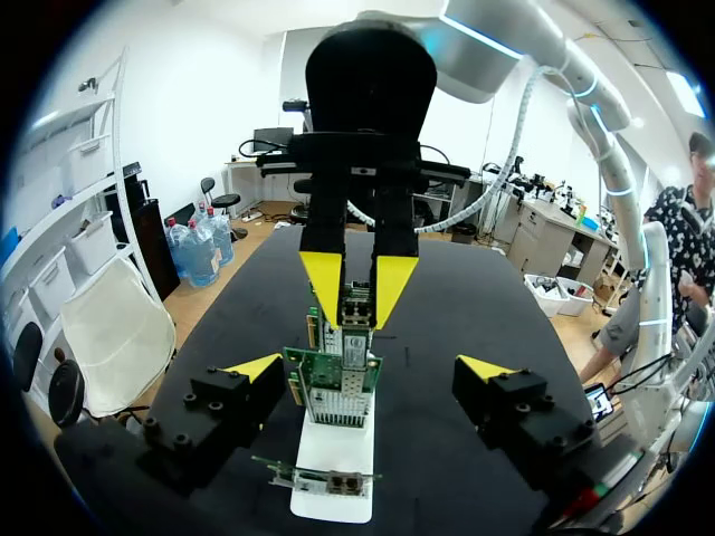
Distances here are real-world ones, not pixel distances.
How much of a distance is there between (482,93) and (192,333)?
513 mm

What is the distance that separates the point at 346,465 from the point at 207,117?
9.242 feet

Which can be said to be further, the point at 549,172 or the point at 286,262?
the point at 549,172

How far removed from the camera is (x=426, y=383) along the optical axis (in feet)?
0.939

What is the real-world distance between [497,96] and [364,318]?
3309 mm

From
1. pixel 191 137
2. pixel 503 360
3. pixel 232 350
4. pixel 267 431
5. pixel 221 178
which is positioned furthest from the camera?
pixel 221 178

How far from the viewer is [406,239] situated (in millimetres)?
128

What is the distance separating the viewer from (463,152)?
2.456 meters

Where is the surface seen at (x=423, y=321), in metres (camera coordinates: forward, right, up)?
(0.388, 0.095, -0.082)

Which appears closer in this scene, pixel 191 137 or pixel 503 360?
pixel 503 360

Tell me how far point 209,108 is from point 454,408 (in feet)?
9.477

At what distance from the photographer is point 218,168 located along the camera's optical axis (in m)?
2.073

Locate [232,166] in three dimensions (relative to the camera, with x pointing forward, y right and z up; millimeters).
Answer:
(2164, -1545, 1213)

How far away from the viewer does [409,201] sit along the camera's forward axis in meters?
0.138

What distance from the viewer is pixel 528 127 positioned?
205.6 cm

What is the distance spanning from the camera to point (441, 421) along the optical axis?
0.238m

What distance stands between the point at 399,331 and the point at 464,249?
1.279ft

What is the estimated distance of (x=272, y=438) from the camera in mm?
201

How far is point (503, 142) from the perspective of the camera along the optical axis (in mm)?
2281

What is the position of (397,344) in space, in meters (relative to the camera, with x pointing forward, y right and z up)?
(0.341, 0.044, -0.108)

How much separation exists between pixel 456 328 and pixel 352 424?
0.814 feet

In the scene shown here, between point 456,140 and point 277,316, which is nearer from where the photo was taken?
point 277,316

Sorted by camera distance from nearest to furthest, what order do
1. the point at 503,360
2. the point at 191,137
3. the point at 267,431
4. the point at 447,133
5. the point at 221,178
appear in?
the point at 267,431 < the point at 503,360 < the point at 191,137 < the point at 221,178 < the point at 447,133
